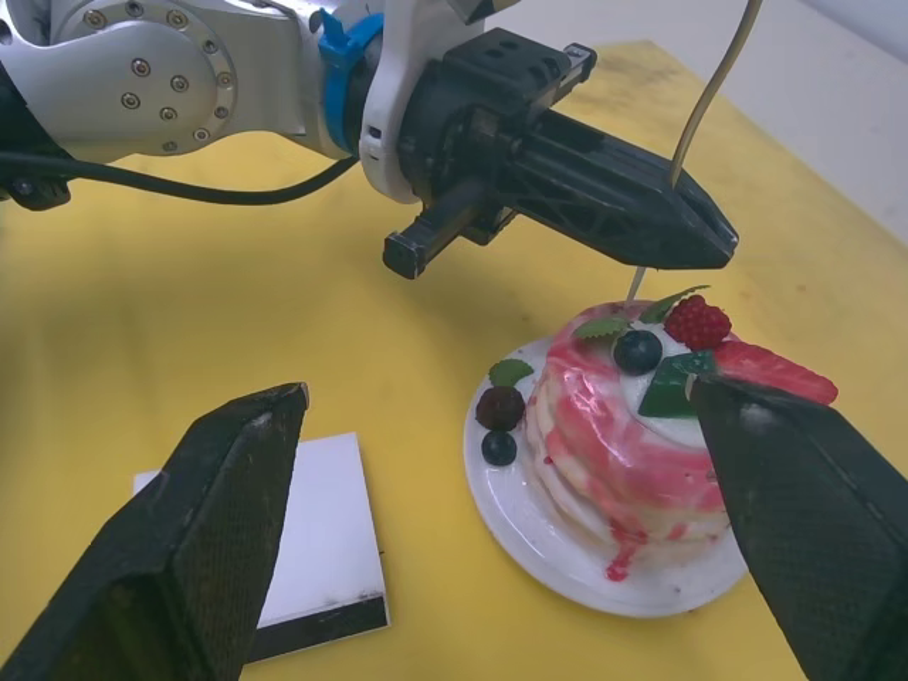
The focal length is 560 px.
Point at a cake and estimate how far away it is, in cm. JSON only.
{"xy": [626, 474], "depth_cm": 17.3}
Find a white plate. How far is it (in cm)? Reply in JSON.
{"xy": [521, 518], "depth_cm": 21.1}
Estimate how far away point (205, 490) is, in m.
0.07
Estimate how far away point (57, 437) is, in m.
0.23
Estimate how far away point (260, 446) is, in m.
0.08
